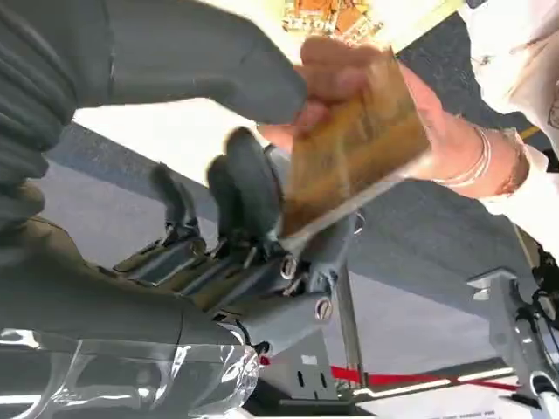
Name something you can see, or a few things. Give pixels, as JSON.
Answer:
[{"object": "tan card", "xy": [357, 148]}]

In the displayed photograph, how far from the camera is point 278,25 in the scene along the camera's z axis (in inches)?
15.47

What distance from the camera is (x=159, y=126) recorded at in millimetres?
509

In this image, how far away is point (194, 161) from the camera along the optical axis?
575 mm

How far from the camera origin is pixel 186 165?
582 mm

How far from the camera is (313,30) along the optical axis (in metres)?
0.396
